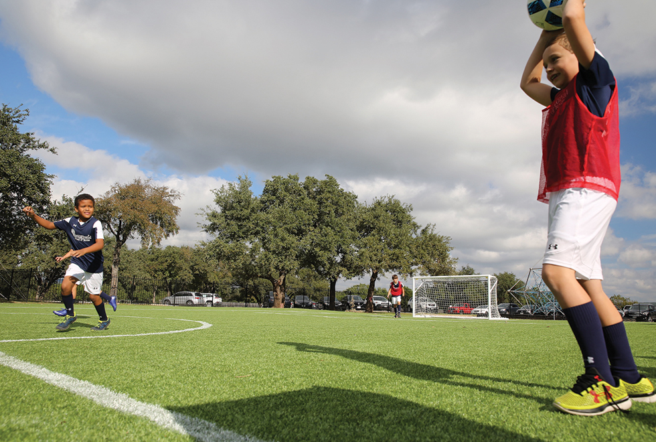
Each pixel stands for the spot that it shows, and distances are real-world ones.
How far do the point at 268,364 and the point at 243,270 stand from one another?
1249 inches

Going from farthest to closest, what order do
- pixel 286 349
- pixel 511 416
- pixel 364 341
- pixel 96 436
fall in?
pixel 364 341 → pixel 286 349 → pixel 511 416 → pixel 96 436

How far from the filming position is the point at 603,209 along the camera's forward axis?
7.25ft

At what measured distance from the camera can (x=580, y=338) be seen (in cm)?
212

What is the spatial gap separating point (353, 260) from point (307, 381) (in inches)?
1292

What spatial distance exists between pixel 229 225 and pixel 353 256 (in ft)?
38.4

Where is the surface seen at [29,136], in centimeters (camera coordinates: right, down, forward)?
(-1812, -509, 2261)

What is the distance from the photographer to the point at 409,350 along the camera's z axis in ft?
14.5

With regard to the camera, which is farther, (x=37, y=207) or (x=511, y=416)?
(x=37, y=207)

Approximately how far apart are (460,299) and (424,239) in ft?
49.0

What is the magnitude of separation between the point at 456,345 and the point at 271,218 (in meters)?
28.7

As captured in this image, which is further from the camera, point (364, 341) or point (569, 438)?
point (364, 341)

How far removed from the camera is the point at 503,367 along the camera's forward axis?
339cm

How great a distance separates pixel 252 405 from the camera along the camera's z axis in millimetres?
2037

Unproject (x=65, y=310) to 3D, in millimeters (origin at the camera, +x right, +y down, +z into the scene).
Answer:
(-3889, 1326, 5535)

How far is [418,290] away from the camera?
23.5 m

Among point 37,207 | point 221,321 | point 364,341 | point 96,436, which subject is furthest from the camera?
point 37,207

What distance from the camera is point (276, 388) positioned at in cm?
242

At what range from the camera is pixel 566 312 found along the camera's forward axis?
214 centimetres

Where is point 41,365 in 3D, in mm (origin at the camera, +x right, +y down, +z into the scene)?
(-2178, 1100, 2832)

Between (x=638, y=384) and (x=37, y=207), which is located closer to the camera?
(x=638, y=384)

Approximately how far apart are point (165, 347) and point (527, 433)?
11.7ft

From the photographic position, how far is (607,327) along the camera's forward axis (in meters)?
2.29
